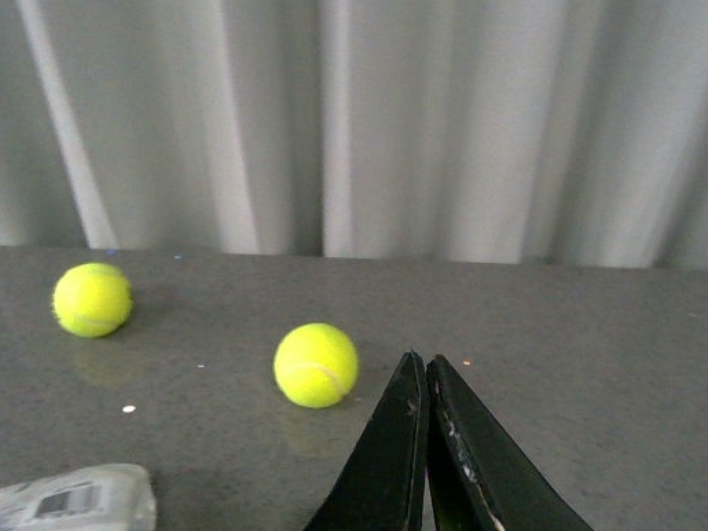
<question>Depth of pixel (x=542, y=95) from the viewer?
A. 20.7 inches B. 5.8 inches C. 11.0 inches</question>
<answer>A.</answer>
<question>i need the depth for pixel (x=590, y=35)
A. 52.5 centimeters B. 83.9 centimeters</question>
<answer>A.</answer>
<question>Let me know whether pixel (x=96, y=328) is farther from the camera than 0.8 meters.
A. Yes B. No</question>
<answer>B.</answer>
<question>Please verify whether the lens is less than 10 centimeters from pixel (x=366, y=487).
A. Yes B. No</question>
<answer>A.</answer>
